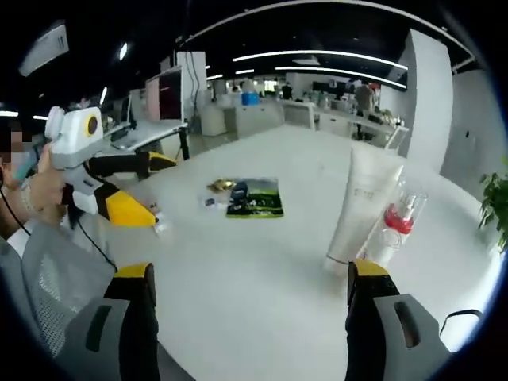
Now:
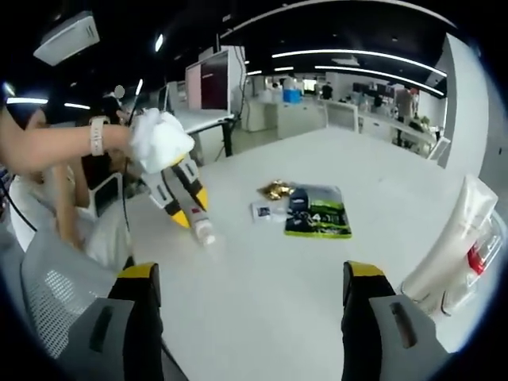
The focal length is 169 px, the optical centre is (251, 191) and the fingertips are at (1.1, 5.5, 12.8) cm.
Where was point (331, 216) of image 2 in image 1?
[266, 201]
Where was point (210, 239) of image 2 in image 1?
[162, 227]
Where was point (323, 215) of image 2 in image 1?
[259, 200]
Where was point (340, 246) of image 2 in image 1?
[273, 224]
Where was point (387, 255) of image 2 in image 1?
[315, 228]
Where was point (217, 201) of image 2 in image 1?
[171, 197]
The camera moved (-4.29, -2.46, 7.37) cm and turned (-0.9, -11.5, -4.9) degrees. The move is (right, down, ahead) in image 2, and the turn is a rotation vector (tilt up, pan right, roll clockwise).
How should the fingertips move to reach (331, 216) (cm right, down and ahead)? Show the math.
Match in image 1: (266, 201)
Lens distortion: too large to triangulate
Depth by eye ≈ 28.5 cm
Right of the camera ≈ 14.9 cm
Down from the camera ≈ 4.7 cm
From the fingertips = (right, down, depth) - fingertips = (14.9, 4.7, 28.5) - (1.1, 5.5, 12.8) = (13.8, -0.8, 15.7) cm
Between the fingers? no
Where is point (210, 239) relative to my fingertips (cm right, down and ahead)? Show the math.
Match in image 1: (162, 227)
Lens distortion: large, but it mostly cancels out here
Corrected for the turn = (162, 227) rotated by (0.9, 11.5, 4.9) degrees = (199, 216)
Parallax in y = 216 - 239 = -23 px
Pixels from centre = 216 - 191 = 25 px
Depth = (focal length × move down - pixels from centre × move ahead) / parallax = (169 × (-2.46) - 25 × 7.37) / (-23) = (-415.74 - 184.25) / (-23) = -599.99 / (-23) = 26.1 cm
Right of the camera ≈ -6.6 cm
Down from the camera ≈ 7.8 cm
From the fingertips = (right, down, depth) - fingertips = (-6.6, 7.8, 26.1) - (1.1, 5.5, 12.8) = (-7.7, 2.3, 13.3) cm
Between the fingers? no
